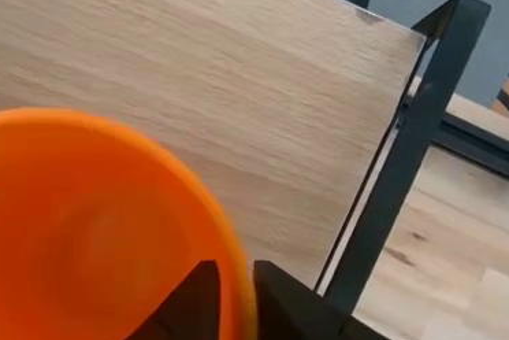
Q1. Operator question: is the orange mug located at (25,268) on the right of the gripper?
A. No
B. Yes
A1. A.

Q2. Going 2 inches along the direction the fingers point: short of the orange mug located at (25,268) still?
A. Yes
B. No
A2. B.

